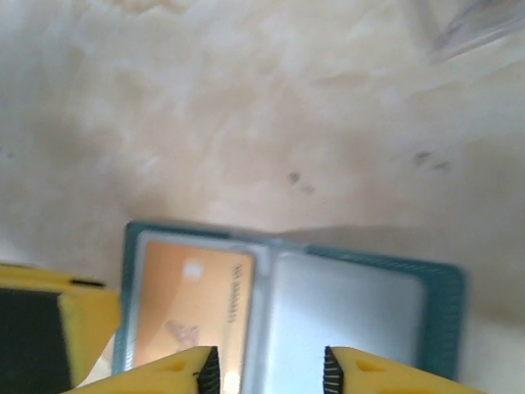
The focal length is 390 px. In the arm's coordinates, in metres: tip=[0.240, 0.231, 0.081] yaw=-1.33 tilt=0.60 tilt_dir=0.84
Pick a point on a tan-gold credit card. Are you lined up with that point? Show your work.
Tan-gold credit card: at (195, 291)
Spot straight below the gripper: (333, 309)
Offset right in the picture ≈ -0.059 m
Offset up in the picture ≈ 0.006 m
Picture right, in the arm's axes = (cos(yaw), sin(yaw)) = (cos(-1.33), sin(-1.33)) = (0.238, -0.971)
Picture up, in the arm's axes = (-sin(yaw), cos(yaw)) = (0.971, 0.238)
Move = offset right × picture right + offset up × picture up = -0.059 × (0.238, -0.971) + 0.006 × (0.971, 0.238) = (-0.008, 0.059) m
Target = tip + move = (0.240, 0.231) + (-0.008, 0.059) = (0.232, 0.290) m
Distance to move = √((-0.008)² + 0.059²) = 0.060 m
Lined up (within 0.02 m)? 0.060 ≥ 0.02, so no
